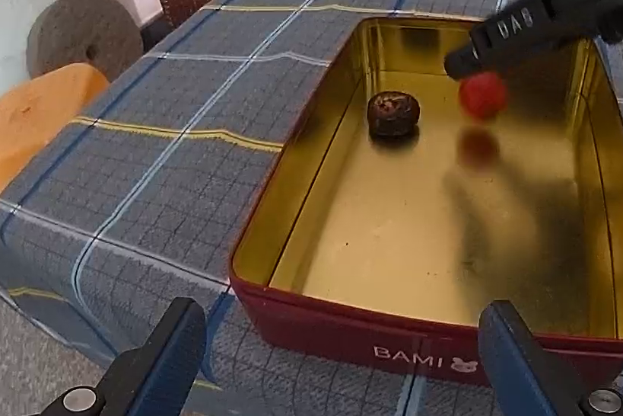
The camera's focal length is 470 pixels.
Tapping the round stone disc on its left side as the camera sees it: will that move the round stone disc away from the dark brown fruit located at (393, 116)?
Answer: no
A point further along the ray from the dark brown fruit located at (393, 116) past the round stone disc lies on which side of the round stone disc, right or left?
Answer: left
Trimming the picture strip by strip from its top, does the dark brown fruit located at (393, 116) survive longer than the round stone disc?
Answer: yes
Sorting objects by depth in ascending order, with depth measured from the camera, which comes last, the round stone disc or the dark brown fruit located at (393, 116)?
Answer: the round stone disc
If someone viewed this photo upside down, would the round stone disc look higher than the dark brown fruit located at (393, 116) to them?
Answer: no
